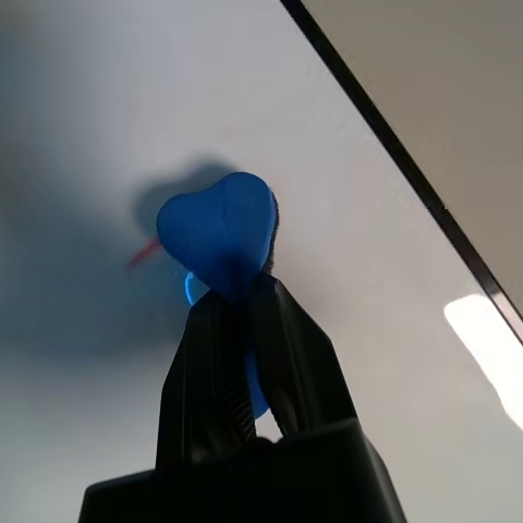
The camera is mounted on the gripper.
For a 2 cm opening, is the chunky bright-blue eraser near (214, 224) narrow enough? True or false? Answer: False
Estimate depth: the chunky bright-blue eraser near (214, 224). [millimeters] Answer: It's 128 mm away.
